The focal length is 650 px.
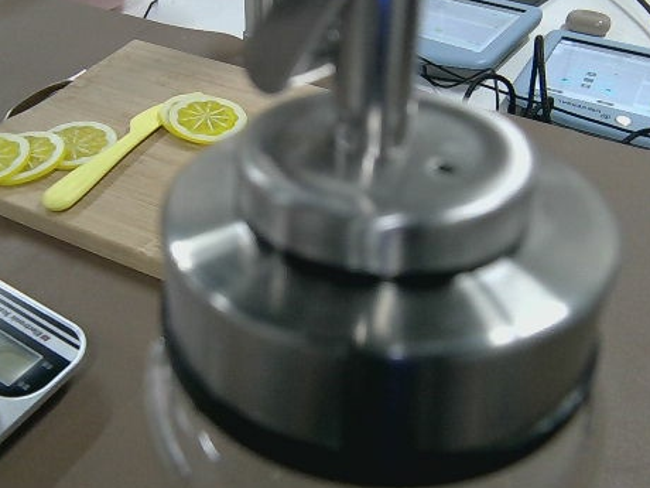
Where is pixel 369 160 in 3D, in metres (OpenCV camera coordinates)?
(0.012, -0.022, 0.176)

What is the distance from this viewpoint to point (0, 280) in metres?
0.354

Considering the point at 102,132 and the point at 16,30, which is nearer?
the point at 102,132

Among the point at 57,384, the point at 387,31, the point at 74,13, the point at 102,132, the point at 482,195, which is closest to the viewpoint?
the point at 387,31

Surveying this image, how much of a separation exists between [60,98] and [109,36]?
0.156 meters

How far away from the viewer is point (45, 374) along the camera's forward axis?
0.312m

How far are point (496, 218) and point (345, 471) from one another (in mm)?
77

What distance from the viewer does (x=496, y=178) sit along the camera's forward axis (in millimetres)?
179

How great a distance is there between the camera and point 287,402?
169 millimetres

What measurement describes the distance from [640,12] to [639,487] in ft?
2.883

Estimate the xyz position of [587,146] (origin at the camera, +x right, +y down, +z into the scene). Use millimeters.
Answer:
(206, -77, 525)

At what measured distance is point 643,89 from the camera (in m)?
0.758

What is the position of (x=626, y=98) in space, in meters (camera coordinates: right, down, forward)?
(0.336, -0.163, 0.742)

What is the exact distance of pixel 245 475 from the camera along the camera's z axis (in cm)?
23.7

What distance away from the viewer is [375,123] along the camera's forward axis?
0.171 m

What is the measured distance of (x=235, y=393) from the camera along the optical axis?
0.176m

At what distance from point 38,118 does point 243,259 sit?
1.254 ft

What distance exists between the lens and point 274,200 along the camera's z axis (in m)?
0.169

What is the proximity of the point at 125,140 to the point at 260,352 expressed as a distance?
335 millimetres

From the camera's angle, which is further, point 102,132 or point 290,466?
point 102,132

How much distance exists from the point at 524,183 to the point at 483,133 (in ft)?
0.079

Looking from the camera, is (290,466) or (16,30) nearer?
(290,466)

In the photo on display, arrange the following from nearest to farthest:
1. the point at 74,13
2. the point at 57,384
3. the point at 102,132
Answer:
the point at 57,384 → the point at 102,132 → the point at 74,13
